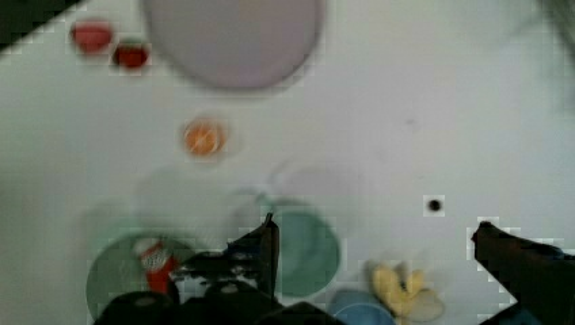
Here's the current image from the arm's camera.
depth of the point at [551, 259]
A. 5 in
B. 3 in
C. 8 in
A.
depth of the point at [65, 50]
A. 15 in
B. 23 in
B.
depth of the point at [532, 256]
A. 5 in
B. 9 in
A.
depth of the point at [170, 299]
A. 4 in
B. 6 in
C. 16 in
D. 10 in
A.
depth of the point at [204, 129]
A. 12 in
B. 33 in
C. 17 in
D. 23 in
D.
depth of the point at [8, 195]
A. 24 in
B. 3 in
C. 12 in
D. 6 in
A.
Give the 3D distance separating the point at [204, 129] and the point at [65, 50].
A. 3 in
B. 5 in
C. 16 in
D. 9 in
D.
